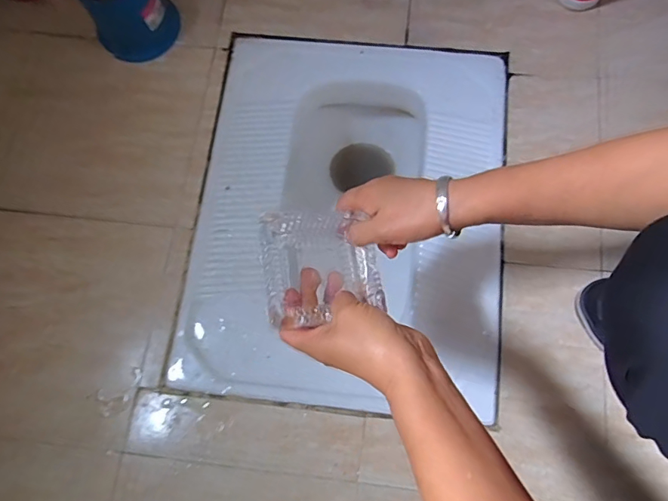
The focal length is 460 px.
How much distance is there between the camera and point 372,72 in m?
0.710

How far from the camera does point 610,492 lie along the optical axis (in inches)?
20.92

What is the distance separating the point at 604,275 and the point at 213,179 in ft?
1.865

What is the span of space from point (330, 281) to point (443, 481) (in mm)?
200

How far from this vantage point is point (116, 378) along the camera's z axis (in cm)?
63.1

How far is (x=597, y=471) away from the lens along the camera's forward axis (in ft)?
1.772

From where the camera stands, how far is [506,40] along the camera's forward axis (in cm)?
70.5

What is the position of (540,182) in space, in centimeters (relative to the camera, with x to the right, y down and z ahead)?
(15.7, -5.2, 34.0)

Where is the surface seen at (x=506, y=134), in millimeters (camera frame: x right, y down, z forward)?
(260, -174, 673)

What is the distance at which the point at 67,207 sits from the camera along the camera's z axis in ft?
2.274

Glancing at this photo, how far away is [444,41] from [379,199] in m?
0.452

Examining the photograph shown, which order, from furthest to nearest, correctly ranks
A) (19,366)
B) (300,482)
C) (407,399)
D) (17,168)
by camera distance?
(17,168) → (19,366) → (300,482) → (407,399)

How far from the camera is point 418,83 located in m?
0.705

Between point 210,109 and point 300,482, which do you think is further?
point 210,109

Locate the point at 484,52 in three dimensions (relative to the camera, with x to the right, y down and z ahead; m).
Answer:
(0.237, -0.311, 0.707)

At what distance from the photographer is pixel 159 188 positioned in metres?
0.694

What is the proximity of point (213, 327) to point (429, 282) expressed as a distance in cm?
30.4

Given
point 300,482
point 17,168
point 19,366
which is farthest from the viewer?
point 17,168

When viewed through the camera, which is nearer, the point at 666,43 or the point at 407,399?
the point at 407,399

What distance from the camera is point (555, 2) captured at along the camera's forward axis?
0.706 metres

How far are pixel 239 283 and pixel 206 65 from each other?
35.0 cm

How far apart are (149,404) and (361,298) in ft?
1.189
